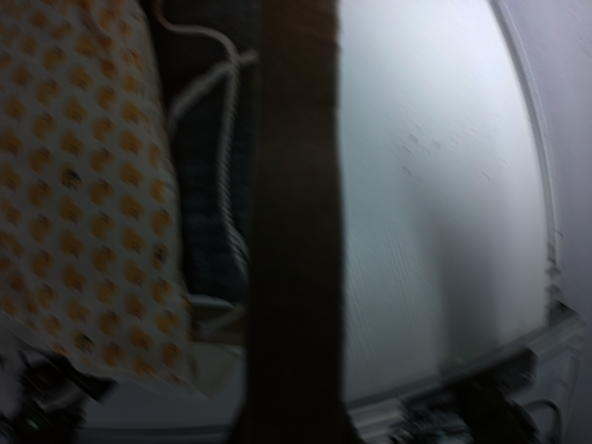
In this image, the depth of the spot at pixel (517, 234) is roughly 0.313 m.
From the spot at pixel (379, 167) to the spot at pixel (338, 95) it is 0.083 m.
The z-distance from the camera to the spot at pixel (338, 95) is 0.296 m.
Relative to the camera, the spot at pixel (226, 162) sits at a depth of 0.208 m.
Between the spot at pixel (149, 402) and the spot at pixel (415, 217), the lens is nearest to the spot at pixel (149, 402).
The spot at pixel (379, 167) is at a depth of 0.308 m.
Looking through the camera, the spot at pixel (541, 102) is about 0.285 m away.
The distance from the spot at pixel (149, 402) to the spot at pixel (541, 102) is 0.454 m.
